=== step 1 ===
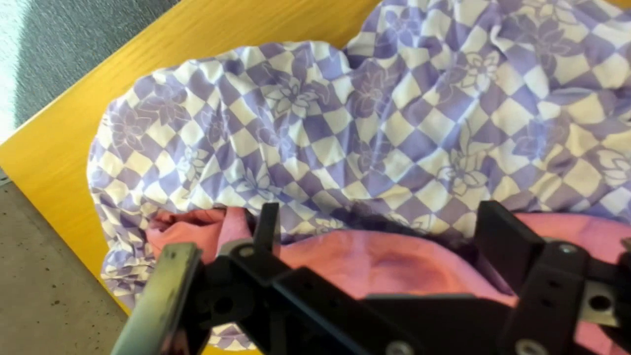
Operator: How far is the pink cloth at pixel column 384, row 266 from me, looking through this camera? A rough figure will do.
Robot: 8 inches
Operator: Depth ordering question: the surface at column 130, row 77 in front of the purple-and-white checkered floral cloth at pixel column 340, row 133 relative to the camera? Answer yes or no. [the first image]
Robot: no
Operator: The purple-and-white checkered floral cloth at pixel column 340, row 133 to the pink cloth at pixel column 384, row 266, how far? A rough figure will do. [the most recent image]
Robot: 3 inches
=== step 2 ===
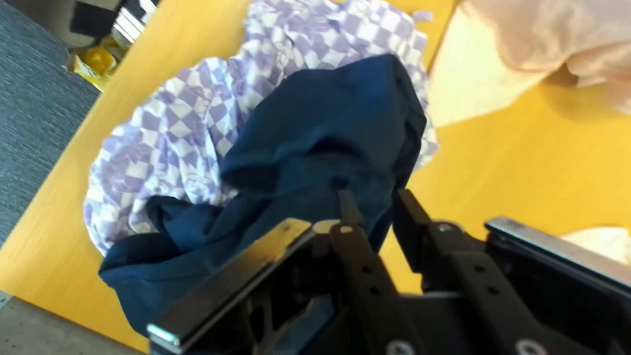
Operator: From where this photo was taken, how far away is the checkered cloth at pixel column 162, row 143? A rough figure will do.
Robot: 12 inches
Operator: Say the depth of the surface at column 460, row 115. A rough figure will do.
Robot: 16 inches
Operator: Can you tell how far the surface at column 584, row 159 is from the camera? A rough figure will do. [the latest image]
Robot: 18 inches
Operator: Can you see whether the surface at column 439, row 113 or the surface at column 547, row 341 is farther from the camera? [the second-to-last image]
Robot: the surface at column 439, row 113
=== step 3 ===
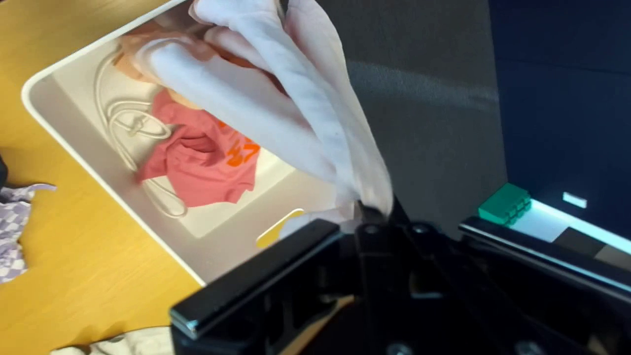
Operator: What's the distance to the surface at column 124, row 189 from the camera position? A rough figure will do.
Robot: 19 inches
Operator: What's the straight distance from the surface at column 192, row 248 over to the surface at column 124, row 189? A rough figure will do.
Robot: 7 inches
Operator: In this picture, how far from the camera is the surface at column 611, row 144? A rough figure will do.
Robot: 67 inches
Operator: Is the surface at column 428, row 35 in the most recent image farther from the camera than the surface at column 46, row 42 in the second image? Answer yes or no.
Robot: yes
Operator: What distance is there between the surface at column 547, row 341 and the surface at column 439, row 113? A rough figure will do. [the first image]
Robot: 5 inches
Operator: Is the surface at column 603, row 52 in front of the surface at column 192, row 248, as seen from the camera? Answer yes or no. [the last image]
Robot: no
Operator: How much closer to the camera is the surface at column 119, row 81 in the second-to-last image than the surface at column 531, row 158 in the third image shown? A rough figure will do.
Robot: 72 inches
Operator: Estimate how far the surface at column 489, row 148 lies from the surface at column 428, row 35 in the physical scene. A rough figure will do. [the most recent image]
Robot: 36 inches
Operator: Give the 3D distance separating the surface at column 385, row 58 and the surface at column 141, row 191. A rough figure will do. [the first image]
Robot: 7 inches
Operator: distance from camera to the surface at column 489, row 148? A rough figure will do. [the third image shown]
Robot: 87 inches
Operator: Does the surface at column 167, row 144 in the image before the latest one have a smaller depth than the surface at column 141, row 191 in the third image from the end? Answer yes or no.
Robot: no
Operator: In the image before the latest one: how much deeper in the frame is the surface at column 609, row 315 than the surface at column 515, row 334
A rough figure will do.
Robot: 1 inch
